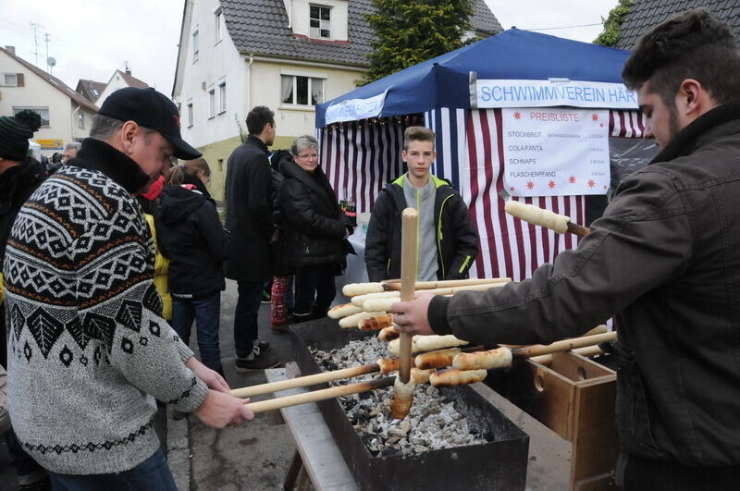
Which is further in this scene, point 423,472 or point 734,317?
point 423,472

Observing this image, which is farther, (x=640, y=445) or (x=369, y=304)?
(x=369, y=304)

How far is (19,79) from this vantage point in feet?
129

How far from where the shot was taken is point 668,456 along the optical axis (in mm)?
1299

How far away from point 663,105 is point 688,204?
0.33 metres

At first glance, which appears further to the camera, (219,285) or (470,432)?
(219,285)

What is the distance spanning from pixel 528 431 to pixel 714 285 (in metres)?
2.93

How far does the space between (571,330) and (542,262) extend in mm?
4065

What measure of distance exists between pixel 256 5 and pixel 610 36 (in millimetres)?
13279

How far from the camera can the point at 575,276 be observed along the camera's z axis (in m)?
1.21

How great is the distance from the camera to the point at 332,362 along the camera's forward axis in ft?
9.86

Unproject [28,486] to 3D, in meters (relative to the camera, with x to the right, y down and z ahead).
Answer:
(-1.88, 1.33, 2.86)

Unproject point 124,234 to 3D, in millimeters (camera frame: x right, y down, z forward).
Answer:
(-711, -32, 1501)

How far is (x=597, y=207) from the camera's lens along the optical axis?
529 centimetres

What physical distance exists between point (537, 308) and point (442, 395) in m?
1.43

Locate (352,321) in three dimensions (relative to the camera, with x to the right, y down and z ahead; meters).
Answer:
(-0.07, 0.31, 2.14)

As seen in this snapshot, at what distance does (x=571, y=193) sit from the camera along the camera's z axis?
16.6 feet

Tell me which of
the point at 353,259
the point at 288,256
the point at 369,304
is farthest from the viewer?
the point at 353,259

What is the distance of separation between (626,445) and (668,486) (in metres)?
0.13

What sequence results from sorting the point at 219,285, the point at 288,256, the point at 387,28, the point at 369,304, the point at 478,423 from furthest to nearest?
the point at 387,28, the point at 288,256, the point at 219,285, the point at 478,423, the point at 369,304

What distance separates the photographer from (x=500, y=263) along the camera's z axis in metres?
4.93

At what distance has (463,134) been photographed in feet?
14.8

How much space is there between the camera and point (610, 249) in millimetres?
1184
